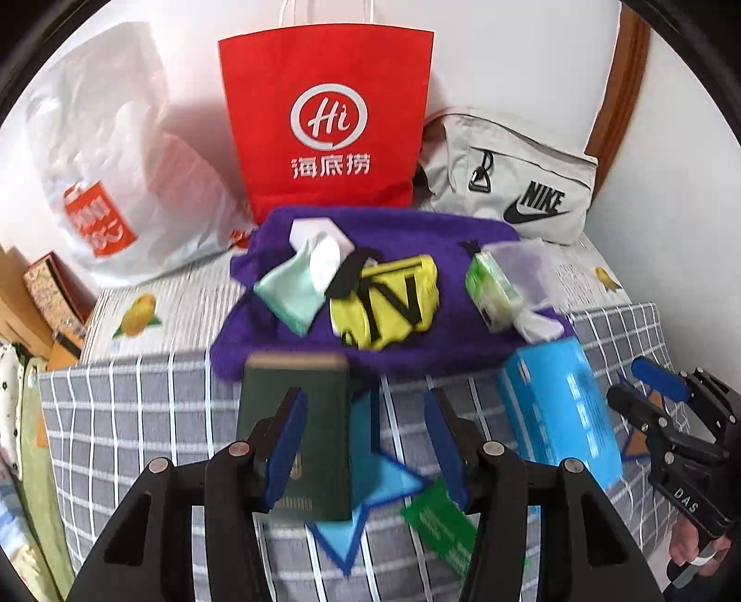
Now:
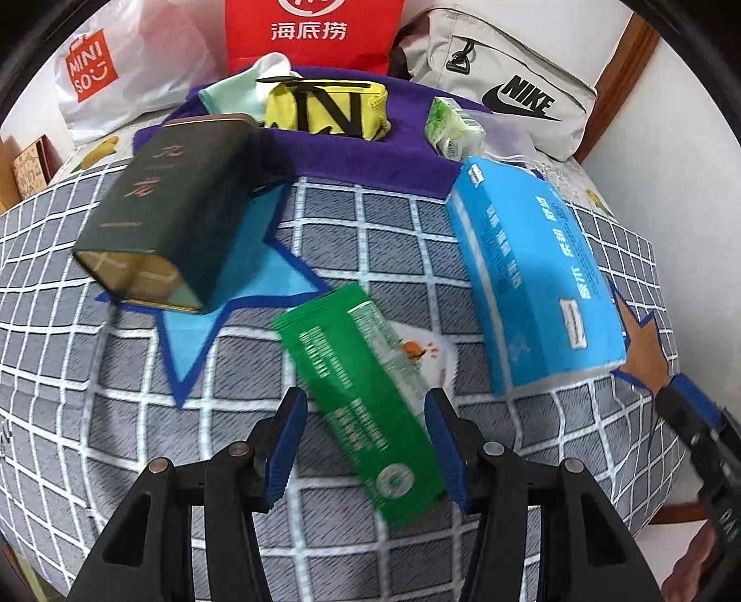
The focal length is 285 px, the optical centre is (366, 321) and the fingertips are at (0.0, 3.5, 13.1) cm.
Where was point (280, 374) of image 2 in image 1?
[412, 540]
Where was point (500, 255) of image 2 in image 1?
[541, 441]
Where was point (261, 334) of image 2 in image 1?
[393, 520]
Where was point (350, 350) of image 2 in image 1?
[451, 520]
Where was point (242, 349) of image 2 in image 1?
[383, 534]
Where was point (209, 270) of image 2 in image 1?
[347, 495]
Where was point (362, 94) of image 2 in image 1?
[416, 276]
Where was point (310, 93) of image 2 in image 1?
[371, 287]
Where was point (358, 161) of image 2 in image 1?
[429, 367]
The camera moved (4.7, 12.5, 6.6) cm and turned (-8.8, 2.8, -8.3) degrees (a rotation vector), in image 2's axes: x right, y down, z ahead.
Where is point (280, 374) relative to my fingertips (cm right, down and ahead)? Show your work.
Match in image 1: (412, 540)
Lens distortion: too large to triangulate
Depth by eye: about 13.9 cm
Right of the camera: about -4.4 cm
Down from the camera: about 2.7 cm
Offset = (right, down, depth) - fingertips = (-4.4, 2.7, 13.9) - (0.0, 3.5, 13.1) = (-4.4, -0.8, 0.8) cm
Would closing now pinch that exact spot? maybe
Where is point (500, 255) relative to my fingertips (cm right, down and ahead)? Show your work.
Match in image 1: (541, 441)
Lens distortion: too large to triangulate
Depth by eye: about 14.6 cm
Right of the camera: about 7.6 cm
Down from the camera: about -3.8 cm
Offset = (right, down, depth) - fingertips = (7.6, -3.8, 14.6) - (0.0, 3.5, 13.1) = (7.6, -7.3, 1.5) cm
Would closing now pinch that exact spot? no
